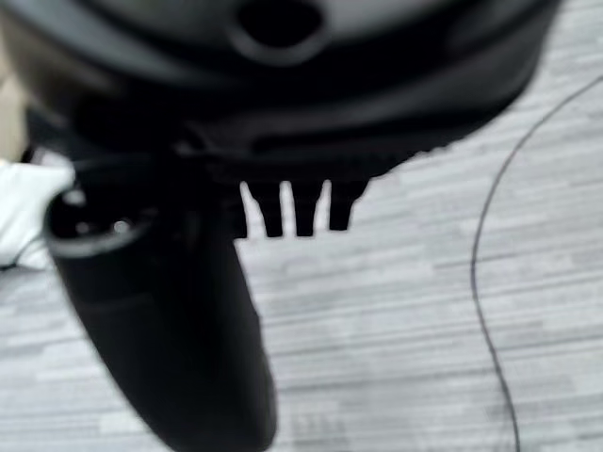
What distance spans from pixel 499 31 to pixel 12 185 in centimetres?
123.3

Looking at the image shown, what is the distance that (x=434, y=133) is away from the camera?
0.061 metres

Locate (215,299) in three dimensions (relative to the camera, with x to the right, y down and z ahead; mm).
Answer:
(-21, 16, 70)

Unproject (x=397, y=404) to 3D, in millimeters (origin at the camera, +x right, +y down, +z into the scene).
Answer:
(182, 320, 532)

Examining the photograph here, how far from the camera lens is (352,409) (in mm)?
545

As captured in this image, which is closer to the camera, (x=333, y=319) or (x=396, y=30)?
(x=396, y=30)

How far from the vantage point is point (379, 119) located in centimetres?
5.6

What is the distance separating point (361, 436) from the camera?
20.48 inches

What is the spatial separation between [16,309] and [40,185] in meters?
0.404

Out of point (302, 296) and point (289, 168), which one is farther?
point (302, 296)

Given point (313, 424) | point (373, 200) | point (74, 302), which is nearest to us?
point (74, 302)

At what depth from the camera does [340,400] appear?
21.94 inches

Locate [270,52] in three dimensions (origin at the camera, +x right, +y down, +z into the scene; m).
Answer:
(-0.005, -0.029, 0.044)

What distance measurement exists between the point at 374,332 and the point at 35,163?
4.698 ft

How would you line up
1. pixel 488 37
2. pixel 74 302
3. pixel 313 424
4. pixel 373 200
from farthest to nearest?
1. pixel 373 200
2. pixel 313 424
3. pixel 74 302
4. pixel 488 37

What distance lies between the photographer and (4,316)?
34.78 inches

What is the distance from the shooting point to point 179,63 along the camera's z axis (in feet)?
0.148

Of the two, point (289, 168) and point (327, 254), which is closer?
point (289, 168)

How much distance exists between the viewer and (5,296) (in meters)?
0.928

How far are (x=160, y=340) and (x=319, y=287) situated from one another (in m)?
0.638

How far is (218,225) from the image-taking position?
0.071 metres

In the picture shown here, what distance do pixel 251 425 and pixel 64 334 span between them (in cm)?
97.7
